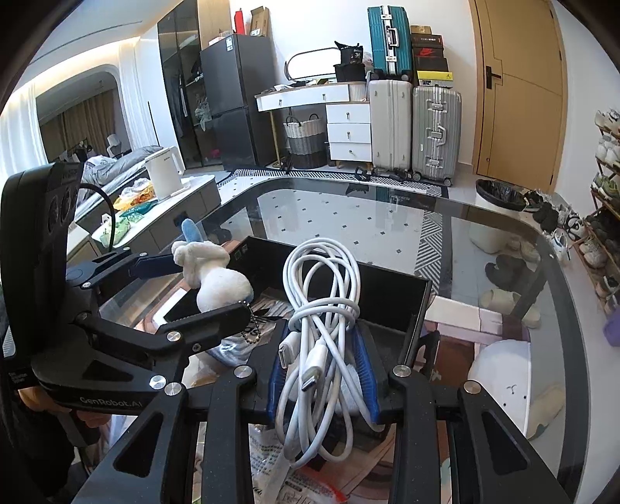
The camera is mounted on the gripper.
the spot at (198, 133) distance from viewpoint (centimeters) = 215
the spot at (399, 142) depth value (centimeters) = 148
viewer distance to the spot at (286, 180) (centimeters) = 57
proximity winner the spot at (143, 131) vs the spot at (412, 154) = spot at (412, 154)
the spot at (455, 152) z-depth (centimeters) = 133
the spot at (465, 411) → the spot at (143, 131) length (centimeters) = 386
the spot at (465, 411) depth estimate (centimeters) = 5
